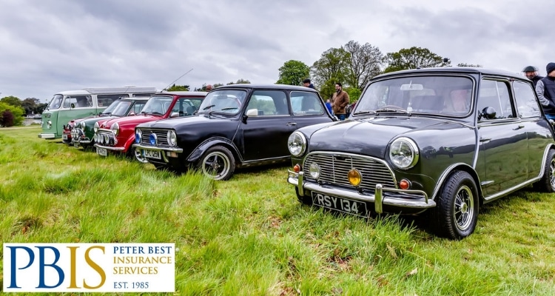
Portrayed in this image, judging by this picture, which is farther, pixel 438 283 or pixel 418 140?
pixel 418 140

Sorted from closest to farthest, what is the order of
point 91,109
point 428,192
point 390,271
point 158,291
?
point 158,291
point 390,271
point 428,192
point 91,109

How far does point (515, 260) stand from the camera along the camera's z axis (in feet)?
9.53

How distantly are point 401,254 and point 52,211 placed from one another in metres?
3.25

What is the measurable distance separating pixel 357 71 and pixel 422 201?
45.9 metres

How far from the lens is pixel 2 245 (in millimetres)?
2629

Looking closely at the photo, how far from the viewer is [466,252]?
304 cm

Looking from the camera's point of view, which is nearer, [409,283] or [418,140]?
[409,283]

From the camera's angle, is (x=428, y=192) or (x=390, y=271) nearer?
(x=390, y=271)

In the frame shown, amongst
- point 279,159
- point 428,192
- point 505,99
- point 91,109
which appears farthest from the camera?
point 91,109

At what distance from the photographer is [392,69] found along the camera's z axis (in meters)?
44.1

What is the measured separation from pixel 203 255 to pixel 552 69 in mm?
7507

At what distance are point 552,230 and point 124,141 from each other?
24.1 feet

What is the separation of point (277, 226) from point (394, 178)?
122 centimetres

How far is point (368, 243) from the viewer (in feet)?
9.43

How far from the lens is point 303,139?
394 cm

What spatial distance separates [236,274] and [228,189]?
2.89m

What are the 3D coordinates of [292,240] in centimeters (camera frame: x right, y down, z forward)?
(12, 76, 288)

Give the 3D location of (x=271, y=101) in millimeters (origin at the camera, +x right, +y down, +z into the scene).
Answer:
(-123, -905, 6934)

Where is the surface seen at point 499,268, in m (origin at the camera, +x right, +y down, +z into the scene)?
(1.69, 0.92, 2.70)

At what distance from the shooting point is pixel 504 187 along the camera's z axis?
13.1ft

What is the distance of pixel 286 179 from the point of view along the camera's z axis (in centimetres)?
604

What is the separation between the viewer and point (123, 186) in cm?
441
